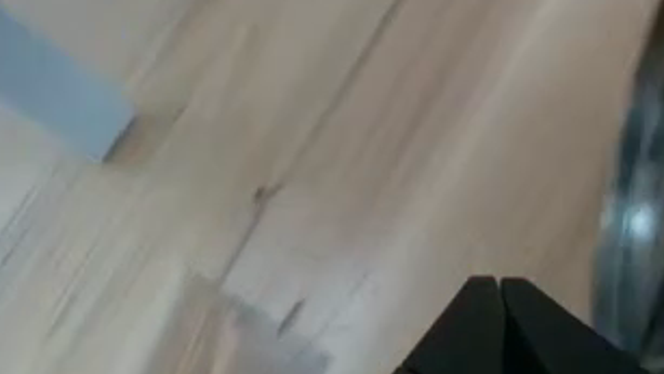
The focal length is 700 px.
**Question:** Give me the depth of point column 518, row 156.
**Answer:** about 17.3 centimetres

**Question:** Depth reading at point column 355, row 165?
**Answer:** about 18.2 centimetres

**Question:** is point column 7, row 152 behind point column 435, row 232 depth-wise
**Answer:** yes

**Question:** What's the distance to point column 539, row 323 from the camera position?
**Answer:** about 8.5 centimetres

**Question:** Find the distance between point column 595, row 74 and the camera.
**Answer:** about 17.6 centimetres

